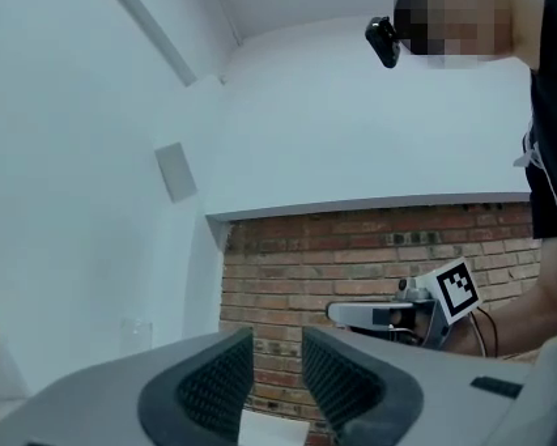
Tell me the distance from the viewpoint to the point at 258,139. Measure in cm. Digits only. 84.3
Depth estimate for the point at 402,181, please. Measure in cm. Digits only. 60.4
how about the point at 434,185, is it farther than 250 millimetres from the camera Yes.
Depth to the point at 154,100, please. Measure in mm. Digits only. 723
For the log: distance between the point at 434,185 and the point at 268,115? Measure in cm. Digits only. 75.4
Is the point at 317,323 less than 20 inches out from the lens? No.
